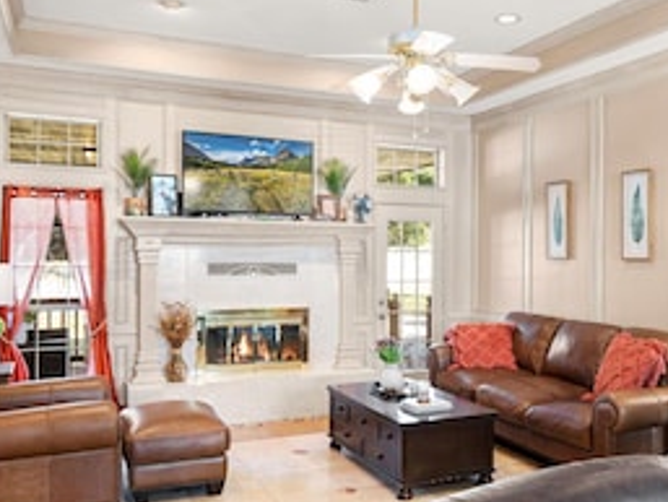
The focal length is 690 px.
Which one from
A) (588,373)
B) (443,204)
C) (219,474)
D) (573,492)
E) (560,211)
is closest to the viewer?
(573,492)

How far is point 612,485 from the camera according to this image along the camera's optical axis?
1.16m

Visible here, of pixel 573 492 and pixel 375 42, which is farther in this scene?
pixel 375 42

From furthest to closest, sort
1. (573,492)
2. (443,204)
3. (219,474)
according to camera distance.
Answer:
(443,204) → (219,474) → (573,492)

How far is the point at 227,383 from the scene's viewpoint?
5979 mm

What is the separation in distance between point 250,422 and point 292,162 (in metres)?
2.45

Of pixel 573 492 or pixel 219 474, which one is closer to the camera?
pixel 573 492

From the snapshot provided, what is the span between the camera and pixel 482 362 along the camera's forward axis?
582 centimetres

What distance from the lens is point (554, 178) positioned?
244 inches

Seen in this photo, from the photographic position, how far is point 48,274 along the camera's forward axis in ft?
19.4

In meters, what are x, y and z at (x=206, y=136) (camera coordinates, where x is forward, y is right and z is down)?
(6.39, -1.11, -1.00)

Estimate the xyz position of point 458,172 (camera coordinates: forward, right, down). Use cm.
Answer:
(746, 138, -83)

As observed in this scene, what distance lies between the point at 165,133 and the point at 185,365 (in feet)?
6.71

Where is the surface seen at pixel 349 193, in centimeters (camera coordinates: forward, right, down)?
(693, 18, -55)

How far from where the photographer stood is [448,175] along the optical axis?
742cm

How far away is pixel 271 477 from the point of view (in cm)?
450

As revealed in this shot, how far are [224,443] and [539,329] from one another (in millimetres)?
2963

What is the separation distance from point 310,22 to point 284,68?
42.2 inches

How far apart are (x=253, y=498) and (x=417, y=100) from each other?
2.50 metres

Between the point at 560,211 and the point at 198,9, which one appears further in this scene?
the point at 560,211

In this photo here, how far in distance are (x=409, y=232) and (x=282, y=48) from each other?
2.35 metres

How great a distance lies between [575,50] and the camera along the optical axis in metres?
5.28

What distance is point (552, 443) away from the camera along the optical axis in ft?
14.4
